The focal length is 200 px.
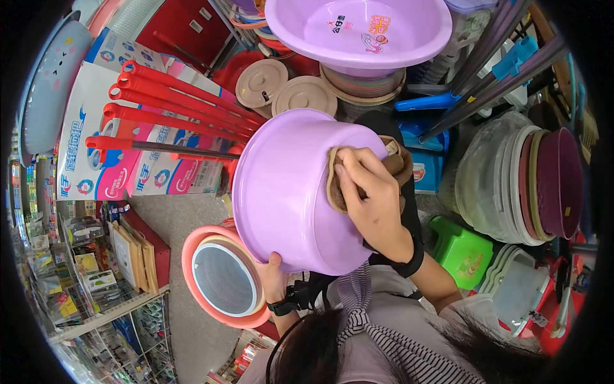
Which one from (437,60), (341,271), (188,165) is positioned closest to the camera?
(341,271)

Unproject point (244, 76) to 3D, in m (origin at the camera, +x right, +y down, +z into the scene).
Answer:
(-0.235, -0.439, 0.646)

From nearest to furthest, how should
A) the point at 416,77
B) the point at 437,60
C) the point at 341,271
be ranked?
the point at 341,271 < the point at 437,60 < the point at 416,77

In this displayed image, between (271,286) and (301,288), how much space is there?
0.223 ft

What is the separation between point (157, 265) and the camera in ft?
2.972

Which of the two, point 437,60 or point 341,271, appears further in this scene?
point 437,60

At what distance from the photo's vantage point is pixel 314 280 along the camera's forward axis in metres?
0.458

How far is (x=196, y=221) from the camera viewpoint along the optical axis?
102.1 cm

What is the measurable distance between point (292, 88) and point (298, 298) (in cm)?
62.4

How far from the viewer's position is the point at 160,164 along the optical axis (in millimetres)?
518

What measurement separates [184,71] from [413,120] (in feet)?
2.852

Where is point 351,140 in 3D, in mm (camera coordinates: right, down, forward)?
(62, -66, 253)

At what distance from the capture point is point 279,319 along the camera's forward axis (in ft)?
1.109

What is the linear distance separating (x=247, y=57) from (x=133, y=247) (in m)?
1.237

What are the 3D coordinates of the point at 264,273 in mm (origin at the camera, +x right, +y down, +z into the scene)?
(-72, 147, 317)

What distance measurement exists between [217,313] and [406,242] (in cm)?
61.7

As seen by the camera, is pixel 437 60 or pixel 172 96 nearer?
pixel 172 96

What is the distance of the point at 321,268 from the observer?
25.2 centimetres

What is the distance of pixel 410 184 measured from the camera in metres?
0.433

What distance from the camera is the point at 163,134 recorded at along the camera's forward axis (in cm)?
46.5

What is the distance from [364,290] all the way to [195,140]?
70.1 cm

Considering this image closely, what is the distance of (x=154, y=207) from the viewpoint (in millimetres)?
1116

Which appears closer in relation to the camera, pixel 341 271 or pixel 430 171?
pixel 341 271
